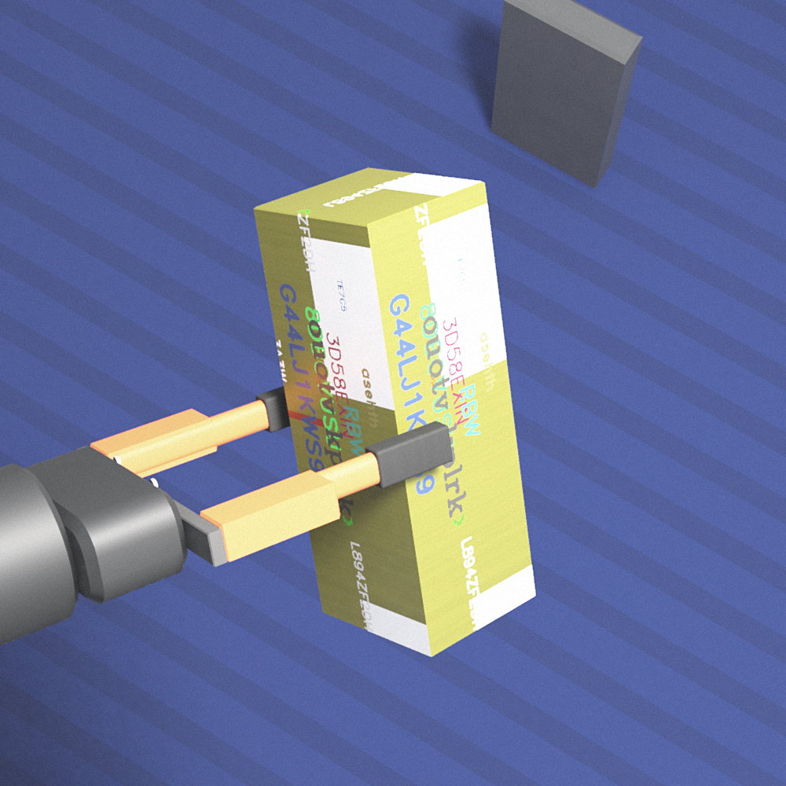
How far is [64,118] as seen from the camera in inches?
71.71

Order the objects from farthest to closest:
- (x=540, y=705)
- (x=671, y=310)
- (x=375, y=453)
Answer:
(x=671, y=310), (x=540, y=705), (x=375, y=453)

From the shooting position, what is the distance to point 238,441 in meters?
1.711

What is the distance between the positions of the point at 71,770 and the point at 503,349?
1010 mm

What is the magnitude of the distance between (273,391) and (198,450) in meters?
0.045

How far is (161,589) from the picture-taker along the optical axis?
166.6cm

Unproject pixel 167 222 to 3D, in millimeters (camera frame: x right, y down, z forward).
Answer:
(-230, -174, 1784)

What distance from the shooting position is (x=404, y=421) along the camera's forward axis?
70.6 centimetres

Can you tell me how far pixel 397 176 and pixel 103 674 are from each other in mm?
1005

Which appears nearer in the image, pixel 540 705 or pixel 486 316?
pixel 486 316

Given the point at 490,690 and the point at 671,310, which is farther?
the point at 671,310

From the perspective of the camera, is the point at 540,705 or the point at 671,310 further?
the point at 671,310

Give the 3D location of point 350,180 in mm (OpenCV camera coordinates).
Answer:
(-18, -91, 746)

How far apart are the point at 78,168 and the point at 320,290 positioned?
1.147 metres

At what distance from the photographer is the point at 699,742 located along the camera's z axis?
1.617 metres

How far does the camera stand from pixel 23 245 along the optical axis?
1777mm

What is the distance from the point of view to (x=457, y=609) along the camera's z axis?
74.7cm

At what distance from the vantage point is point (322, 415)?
0.740 meters

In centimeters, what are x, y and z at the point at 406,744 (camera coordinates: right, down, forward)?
(1.3, 32.5, 161.9)

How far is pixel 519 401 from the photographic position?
1721 mm

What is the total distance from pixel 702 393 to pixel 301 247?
1.069 m

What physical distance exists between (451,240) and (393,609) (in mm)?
162

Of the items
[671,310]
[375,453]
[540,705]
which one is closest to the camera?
[375,453]
